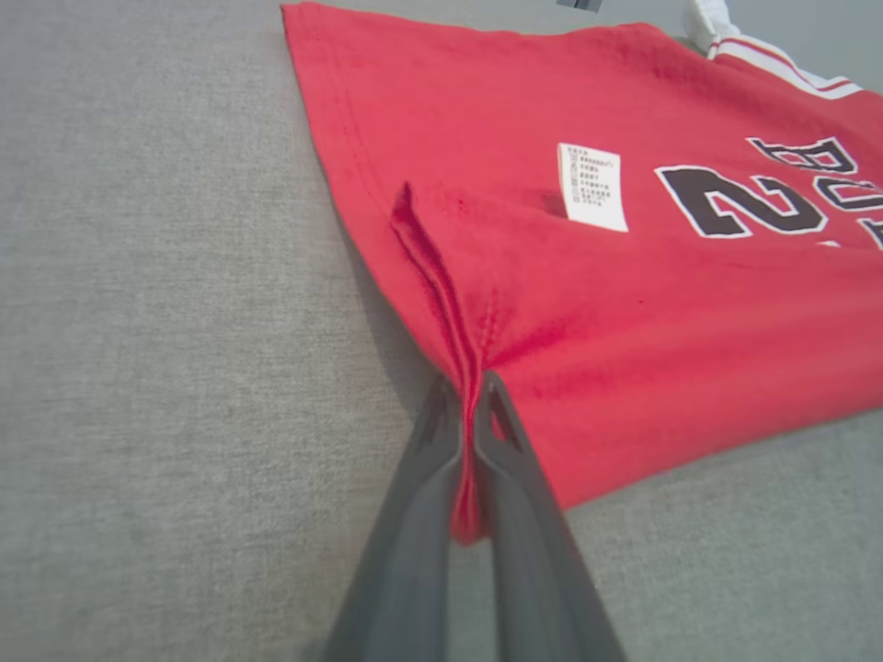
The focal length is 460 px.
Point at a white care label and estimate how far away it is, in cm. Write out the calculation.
Location: (590, 166)
Edge pixels: (588, 148), (596, 226)
Apparent size = √((596 − 588)² + (226 − 148)²) = 78 px
Real size ≈ 2.9 cm
Distance = focal length × real size / apparent size = 460 × 2.9 / 78 = 17.1 cm
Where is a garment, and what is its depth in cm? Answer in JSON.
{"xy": [700, 323], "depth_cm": 15.5}
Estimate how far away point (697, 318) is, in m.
0.156
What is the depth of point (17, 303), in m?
0.117
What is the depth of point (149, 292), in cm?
12.6
